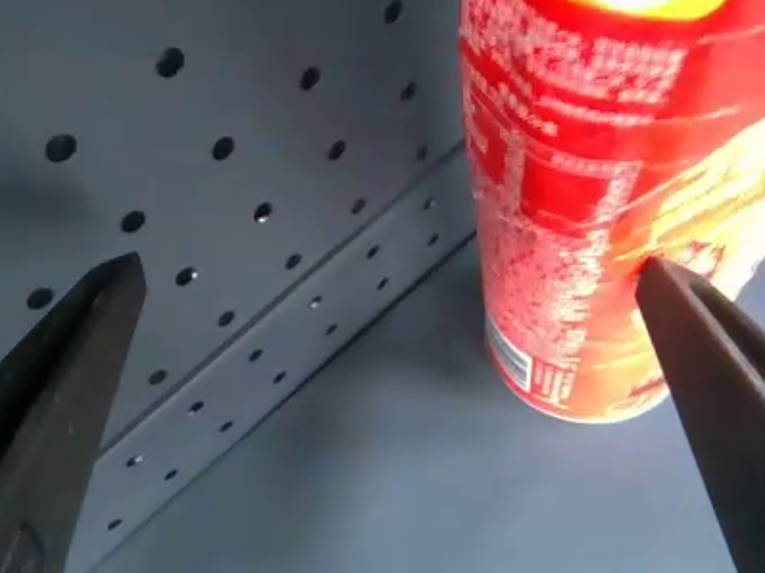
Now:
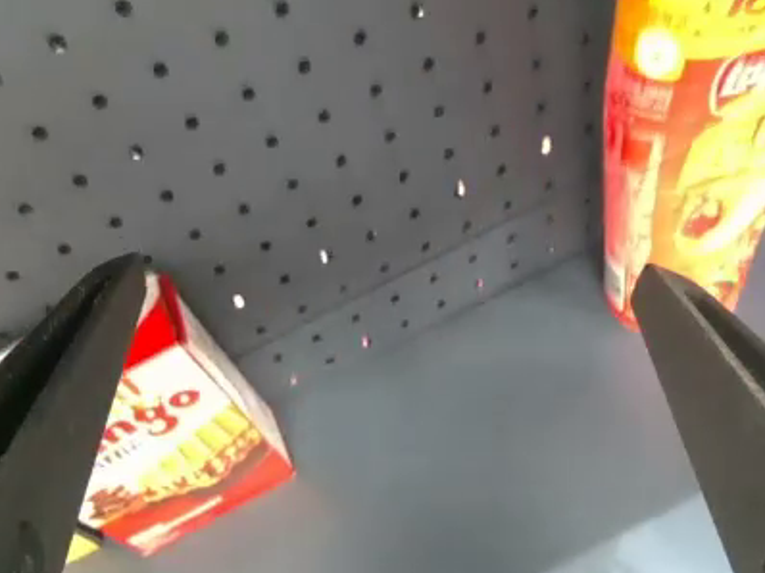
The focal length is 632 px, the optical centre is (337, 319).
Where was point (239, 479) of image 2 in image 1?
out of view
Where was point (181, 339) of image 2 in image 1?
out of view
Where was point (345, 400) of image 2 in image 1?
[159, 571]
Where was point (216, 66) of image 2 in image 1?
out of view
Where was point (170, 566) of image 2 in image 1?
out of view
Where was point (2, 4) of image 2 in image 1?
out of view
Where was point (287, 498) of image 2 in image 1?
out of view
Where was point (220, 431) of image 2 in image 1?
out of view
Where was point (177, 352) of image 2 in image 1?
out of view
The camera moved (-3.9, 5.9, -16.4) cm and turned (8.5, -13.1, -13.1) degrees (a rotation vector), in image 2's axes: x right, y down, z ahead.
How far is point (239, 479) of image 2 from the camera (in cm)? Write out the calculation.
In image 1: out of view, so can't triangulate
Depth ≈ 34.2 cm
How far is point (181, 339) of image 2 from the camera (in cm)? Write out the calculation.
In image 1: out of view, so can't triangulate
Depth ≈ 26.0 cm
